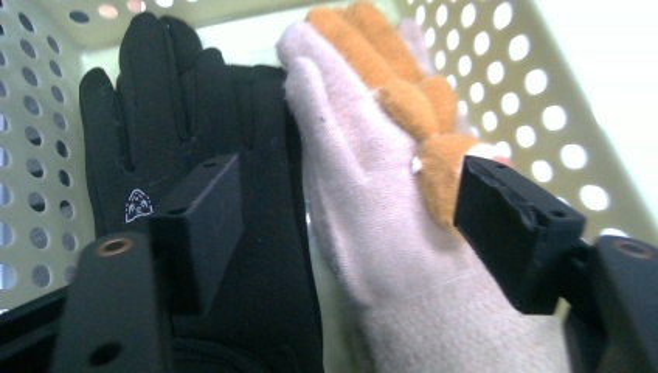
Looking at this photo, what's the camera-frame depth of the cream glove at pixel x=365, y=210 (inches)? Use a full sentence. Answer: The photo places the cream glove at pixel x=365, y=210 at a depth of 5.2 inches.
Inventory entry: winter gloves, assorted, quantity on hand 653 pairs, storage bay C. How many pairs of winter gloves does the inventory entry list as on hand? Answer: The entry lists 653 pairs on hand.
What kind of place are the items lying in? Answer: They are lying in a light-coloured plastic basket with round holes in its sides.
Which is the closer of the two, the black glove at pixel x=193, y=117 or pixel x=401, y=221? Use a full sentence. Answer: Comparing the black glove at pixel x=193, y=117 and pixel x=401, y=221, the smaller distance from the camera belongs to pixel x=401, y=221.
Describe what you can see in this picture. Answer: A black glove with a small white logo lies next to a fuzzy pale pinkish glove, with an orange plush-like piece on top of the pale one. They are inside a light-coloured container with round holes in its sides. Dark gripper jaws show at the left and right in the foreground.
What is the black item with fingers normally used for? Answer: It is a glove, normally worn to keep a hand warm or protected.
